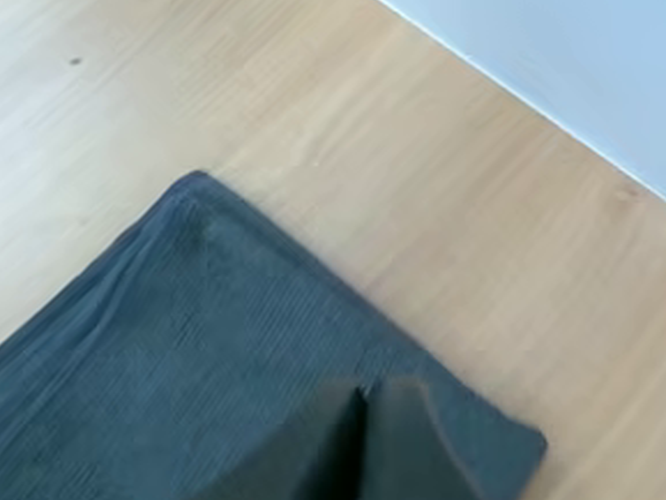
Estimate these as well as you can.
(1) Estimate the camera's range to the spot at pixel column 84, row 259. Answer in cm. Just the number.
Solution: 38.2
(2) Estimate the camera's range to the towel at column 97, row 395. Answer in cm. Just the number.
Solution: 34.9
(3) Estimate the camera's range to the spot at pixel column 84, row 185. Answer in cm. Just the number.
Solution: 39.8
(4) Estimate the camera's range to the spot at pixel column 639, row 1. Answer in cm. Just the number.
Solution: 27.6
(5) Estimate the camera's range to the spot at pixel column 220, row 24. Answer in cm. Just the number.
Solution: 42.8
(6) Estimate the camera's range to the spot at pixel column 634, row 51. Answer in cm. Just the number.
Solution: 29.8
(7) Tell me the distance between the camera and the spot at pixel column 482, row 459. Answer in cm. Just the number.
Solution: 31.5
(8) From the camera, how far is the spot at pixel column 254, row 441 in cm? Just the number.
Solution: 33.5
